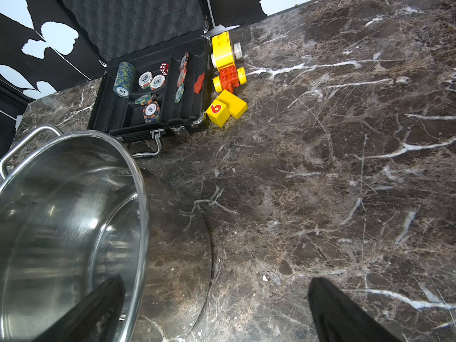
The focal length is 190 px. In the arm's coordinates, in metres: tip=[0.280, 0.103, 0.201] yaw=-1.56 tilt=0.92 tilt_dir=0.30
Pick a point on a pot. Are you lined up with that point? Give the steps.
Pot: at (80, 220)
Spot straight below the gripper: (264, 272)
Offset right in the image ~ -0.283 m
Offset up in the image ~ 0.070 m
Image right, in the arm's axes = (cos(yaw), sin(yaw)) = (cos(-1.56), sin(-1.56)) = (0.011, -1.000)
Image up, in the arm's axes = (-sin(yaw), cos(yaw)) = (1.000, 0.011)
Move = offset right * image right + offset up * image up = -0.283 * (0.011, -1.000) + 0.070 * (1.000, 0.011) = (0.067, 0.284) m
New position = tip + move = (0.280, 0.103) + (0.067, 0.284) = (0.347, 0.387) m
Length of the move = sqrt(0.067**2 + 0.284**2) = 0.292 m
Lined up (within 0.02 m)? 0.292 >= 0.02, so no
